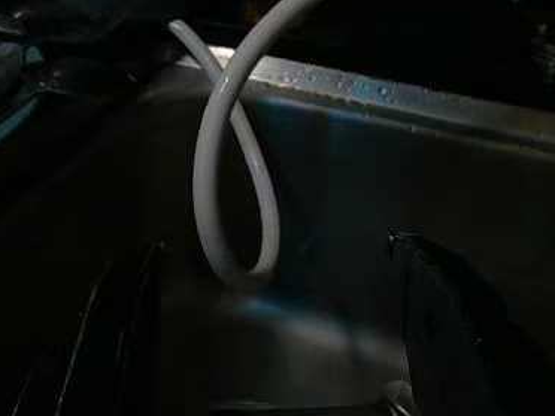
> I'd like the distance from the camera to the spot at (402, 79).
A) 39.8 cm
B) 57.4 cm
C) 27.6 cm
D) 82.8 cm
A) 39.8 cm
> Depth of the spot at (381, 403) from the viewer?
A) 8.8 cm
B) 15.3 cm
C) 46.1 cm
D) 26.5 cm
C) 46.1 cm
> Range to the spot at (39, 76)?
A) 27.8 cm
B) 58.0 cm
A) 27.8 cm
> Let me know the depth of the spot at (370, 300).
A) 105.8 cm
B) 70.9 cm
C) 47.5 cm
C) 47.5 cm
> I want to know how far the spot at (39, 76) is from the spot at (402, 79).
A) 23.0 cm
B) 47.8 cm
A) 23.0 cm
